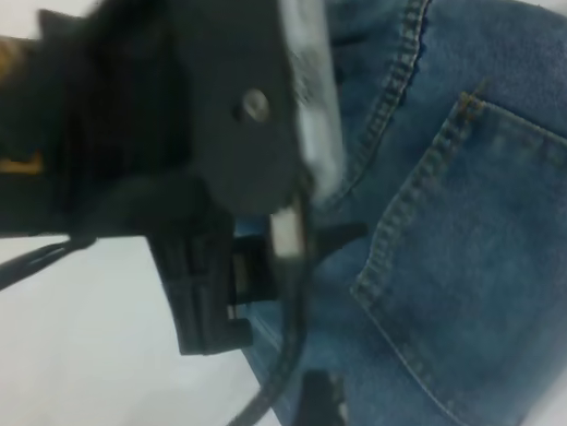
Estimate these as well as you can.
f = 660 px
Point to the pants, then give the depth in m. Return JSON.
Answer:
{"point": [491, 243], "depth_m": 0.287}
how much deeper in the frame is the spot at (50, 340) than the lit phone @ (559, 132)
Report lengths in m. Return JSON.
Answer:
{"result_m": null}
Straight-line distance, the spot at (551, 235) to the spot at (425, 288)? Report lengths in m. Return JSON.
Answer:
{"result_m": 0.060}
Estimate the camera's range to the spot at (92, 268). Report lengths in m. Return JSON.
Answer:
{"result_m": 0.558}
